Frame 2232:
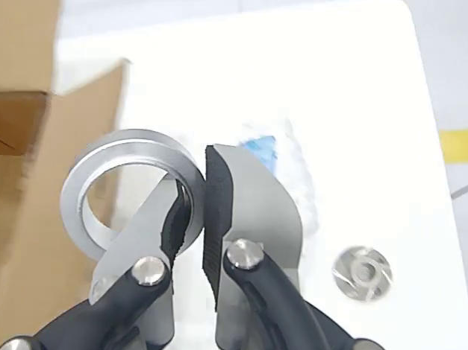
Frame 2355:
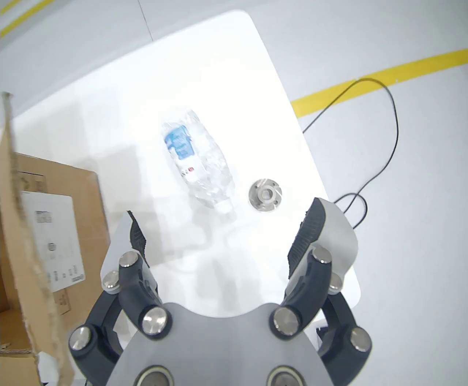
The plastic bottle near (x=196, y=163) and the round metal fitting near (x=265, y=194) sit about 12.6cm from each other.
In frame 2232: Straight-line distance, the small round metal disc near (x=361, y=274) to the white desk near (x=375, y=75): 23.6cm.
